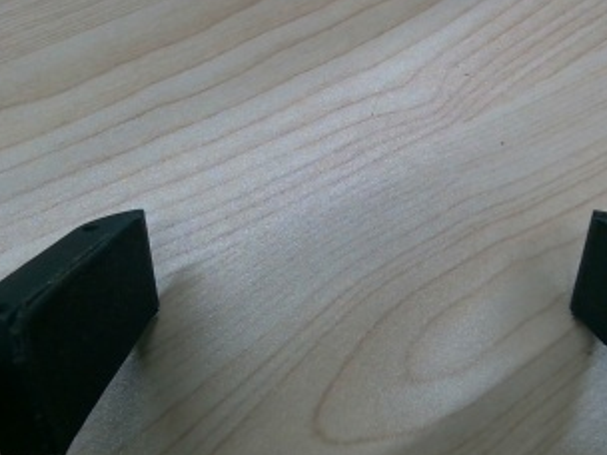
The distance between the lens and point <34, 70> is 16.6 cm.
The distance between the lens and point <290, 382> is 12.5 cm.
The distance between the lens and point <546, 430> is 11.8 cm.
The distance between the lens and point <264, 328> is 13.1 cm.
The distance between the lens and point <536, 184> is 14.4 cm.
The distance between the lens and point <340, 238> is 14.0 cm.
